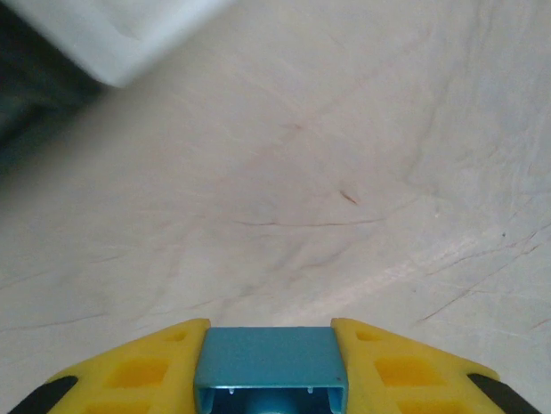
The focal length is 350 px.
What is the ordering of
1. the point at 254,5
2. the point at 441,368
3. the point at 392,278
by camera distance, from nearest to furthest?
the point at 441,368 → the point at 254,5 → the point at 392,278

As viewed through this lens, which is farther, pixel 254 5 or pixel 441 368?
pixel 254 5

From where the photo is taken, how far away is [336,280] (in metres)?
0.149

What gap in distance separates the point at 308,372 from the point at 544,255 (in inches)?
5.34

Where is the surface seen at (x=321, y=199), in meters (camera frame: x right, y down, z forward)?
(0.019, -0.003, 0.143)

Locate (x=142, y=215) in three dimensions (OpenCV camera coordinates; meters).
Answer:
(-0.054, 0.003, 0.142)

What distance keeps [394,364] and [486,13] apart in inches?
5.27

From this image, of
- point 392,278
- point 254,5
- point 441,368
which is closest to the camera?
point 441,368

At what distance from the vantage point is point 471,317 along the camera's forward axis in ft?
0.505

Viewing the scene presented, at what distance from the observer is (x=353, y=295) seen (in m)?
0.151

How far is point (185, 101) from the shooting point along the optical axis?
0.134 metres

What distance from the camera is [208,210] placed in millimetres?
142

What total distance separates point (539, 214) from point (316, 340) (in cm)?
12.6

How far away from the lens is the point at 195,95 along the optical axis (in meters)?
0.134

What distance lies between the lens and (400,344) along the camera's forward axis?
0.074m

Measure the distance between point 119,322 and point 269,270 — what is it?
69 millimetres

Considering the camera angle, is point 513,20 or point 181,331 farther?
point 513,20

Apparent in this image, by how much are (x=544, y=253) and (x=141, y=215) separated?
0.170 meters

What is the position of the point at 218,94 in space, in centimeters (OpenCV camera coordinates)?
(-2.2, -4.3, 13.4)

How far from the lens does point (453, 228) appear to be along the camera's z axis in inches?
5.77

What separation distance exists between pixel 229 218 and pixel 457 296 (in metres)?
0.104

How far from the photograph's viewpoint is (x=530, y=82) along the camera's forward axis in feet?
0.450
